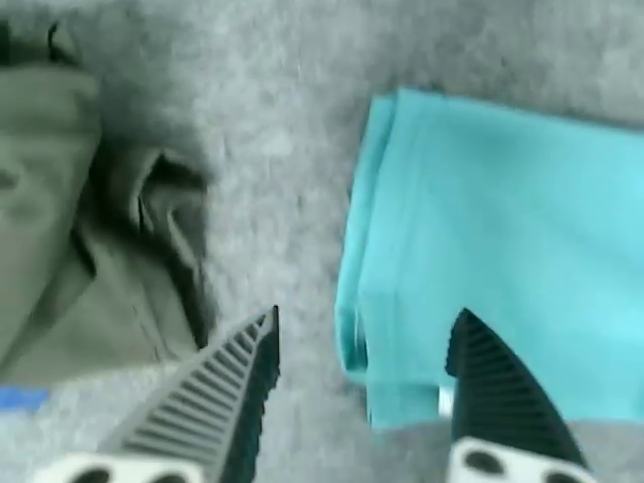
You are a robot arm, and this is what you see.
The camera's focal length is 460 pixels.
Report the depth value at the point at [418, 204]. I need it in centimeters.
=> 19.4cm.
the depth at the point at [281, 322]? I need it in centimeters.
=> 20.7cm.
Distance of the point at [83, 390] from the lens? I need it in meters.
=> 0.207m.
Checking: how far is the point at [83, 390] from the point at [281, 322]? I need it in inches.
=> 3.7in.
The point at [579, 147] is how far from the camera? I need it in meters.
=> 0.191m.
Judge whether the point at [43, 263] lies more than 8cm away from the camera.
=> Yes.
